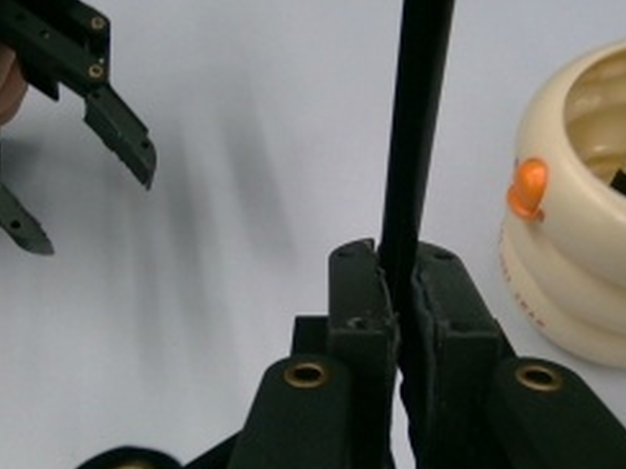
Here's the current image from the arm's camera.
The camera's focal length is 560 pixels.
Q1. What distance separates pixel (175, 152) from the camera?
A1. 34.6cm

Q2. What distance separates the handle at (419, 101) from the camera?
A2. 7.6cm

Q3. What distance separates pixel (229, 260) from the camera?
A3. 29.8cm

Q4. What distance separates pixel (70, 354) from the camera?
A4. 28.5cm

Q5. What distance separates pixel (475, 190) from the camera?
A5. 29.1cm

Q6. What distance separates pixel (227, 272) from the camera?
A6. 29.3cm

